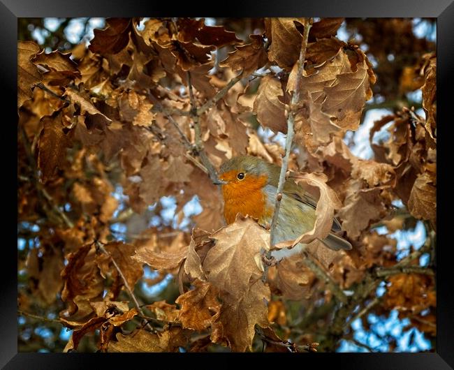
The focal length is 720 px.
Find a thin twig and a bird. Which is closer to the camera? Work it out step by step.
Thin twig: at (287, 144), depth ≈ 52.6 cm
Bird: at (260, 202), depth ≈ 67.7 cm
Depths: 52.6 < 67.7
Closer to the camera: thin twig
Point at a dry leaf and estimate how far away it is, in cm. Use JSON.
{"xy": [26, 70], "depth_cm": 57.5}
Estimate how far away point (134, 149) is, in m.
0.688
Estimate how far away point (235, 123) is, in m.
0.677
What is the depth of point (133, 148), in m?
0.685
